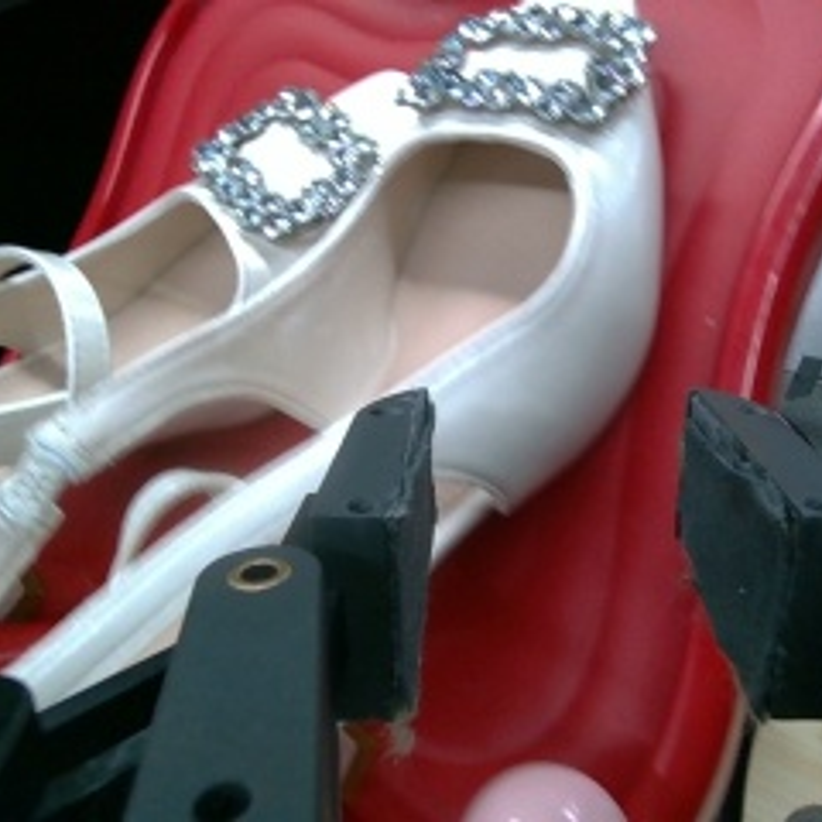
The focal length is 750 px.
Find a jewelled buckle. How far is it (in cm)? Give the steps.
Pixel: (275, 214)
Edge pixels: (232, 215), (337, 111)
Apparent size = sqrt((337 - 232)^2 + (215 - 111)^2) = 148 px
Real size ≈ 4.1 cm
Distance from the camera = focal length * real size / apparent size = 750 * 4.1 / 148 = 20.8 cm
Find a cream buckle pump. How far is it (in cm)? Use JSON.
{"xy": [477, 296], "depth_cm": 19.9}
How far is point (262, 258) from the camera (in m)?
0.191
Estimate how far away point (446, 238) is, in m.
0.205
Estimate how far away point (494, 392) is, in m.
0.164
